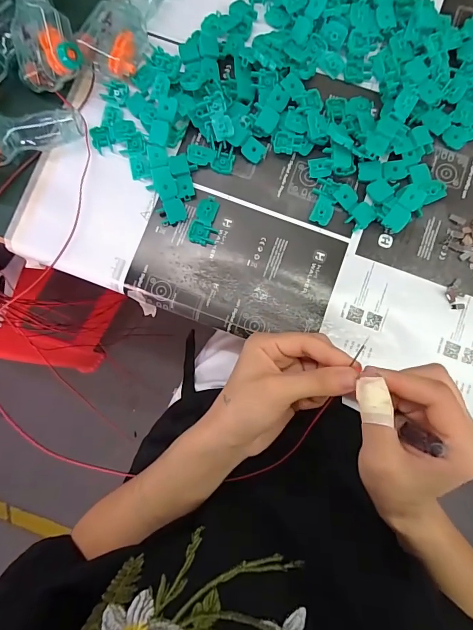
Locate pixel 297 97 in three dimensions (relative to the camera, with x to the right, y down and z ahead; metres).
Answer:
(0.055, -0.198, 0.322)

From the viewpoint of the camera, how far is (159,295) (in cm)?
33.9

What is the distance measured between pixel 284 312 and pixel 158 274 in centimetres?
12.1

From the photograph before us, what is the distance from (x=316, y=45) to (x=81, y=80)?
229 millimetres

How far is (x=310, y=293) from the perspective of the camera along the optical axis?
0.334m

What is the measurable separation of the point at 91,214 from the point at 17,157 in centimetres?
8.2

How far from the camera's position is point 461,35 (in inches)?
13.02

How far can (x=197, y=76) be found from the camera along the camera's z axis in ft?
1.058

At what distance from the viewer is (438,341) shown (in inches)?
13.11

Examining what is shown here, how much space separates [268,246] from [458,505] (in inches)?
46.83

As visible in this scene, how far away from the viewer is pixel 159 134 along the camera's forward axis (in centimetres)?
33.0

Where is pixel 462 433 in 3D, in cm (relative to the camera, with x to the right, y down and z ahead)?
(13.0, 6.8, 21.8)

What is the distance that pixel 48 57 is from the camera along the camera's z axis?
30.7cm

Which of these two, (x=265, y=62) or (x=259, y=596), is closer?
(x=259, y=596)

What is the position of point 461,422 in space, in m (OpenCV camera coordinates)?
(0.131, 0.062, 0.218)

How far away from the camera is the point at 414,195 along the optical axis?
1.054 feet

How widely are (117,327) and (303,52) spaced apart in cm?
73.5

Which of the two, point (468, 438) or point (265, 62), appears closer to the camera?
point (468, 438)

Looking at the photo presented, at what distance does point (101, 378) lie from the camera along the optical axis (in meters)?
1.043

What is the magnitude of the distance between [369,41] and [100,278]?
0.341 meters
